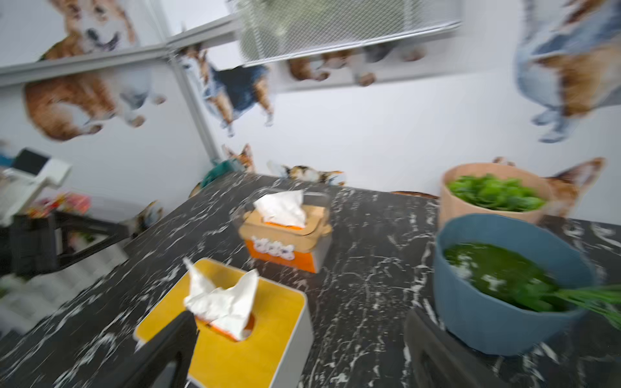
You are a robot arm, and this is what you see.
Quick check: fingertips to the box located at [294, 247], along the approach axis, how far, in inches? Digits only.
9.8
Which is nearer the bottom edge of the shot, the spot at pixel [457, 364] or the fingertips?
The spot at pixel [457, 364]
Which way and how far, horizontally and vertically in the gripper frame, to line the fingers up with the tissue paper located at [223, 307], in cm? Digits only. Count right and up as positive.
[-10.4, -16.0]
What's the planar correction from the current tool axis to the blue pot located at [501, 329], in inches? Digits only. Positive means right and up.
[8.4, -5.3]
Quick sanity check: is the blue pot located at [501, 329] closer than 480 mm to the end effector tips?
Yes
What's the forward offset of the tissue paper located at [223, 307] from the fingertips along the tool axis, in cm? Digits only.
13.0
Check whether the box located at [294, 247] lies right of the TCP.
No
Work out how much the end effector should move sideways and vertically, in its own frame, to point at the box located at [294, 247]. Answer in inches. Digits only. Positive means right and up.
[-0.6, -6.4]
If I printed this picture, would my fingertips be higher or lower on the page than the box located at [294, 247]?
Lower
